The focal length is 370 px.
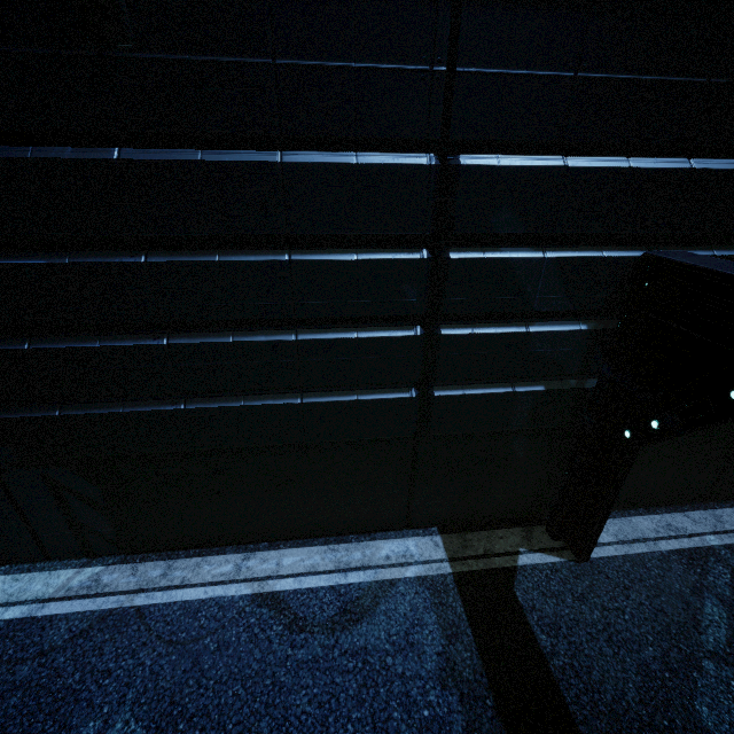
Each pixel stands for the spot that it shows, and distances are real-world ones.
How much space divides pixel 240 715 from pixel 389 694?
1.81 m

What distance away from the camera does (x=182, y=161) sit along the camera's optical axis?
3508mm

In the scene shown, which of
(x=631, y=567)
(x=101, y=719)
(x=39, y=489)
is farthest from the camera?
(x=631, y=567)

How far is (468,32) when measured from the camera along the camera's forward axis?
137 inches

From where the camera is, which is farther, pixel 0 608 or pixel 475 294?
pixel 0 608

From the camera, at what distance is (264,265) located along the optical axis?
4039 millimetres

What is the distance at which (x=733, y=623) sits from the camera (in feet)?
17.6

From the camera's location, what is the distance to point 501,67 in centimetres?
362

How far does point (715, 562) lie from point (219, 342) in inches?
341

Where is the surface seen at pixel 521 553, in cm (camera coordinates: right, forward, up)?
(265, 632, -321)

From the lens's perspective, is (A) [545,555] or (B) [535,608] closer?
(B) [535,608]

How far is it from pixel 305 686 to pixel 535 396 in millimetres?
4886

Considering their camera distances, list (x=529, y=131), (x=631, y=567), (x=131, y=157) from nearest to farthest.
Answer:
(x=131, y=157), (x=529, y=131), (x=631, y=567)

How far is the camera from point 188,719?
436 cm

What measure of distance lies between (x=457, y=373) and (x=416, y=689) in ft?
13.3

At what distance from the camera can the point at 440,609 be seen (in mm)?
5488

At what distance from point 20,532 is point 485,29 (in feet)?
29.5

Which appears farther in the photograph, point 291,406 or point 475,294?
point 291,406

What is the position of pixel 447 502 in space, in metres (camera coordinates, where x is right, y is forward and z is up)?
(1.43, 6.48, -2.40)

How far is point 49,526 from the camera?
5.71 m

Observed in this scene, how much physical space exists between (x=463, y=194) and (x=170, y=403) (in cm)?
436

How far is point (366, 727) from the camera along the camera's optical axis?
4.31 m

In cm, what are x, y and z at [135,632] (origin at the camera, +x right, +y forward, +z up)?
(-325, 517, -374)
